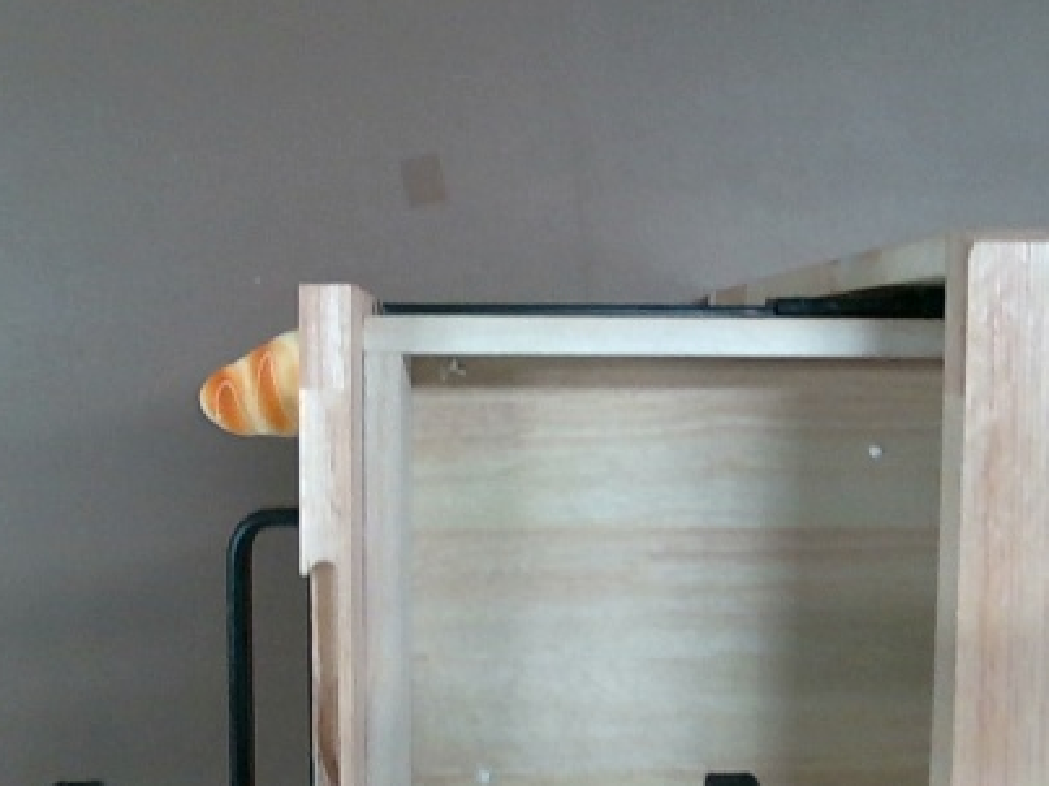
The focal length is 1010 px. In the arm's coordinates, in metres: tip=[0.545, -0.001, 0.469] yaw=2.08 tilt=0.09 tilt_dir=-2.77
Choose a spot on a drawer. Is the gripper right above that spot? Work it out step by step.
Drawer: pixel (675, 644)
Where the gripper would land: (433, 505)
Error right in the picture ≈ 0.100 m
Error up in the picture ≈ -0.061 m
Picture right, in the arm's axes = (cos(yaw), sin(yaw)) = (cos(2.08), sin(2.08)) = (-0.487, 0.873)
Picture up, in the arm's axes = (-sin(yaw), cos(yaw)) = (-0.873, -0.487)
Move = error right × picture right + error up × picture up = 0.100 × (-0.487, 0.873) + (-0.061) × (-0.873, -0.487) = (0.005, 0.117) m
Target = tip + move = (0.545, -0.001) + (0.005, 0.117) = (0.550, 0.116) m
Distance to move = √(0.005² + 0.117²) = 0.117 m
Lined up (within 0.02 m)? 0.117 ≥ 0.02, so no
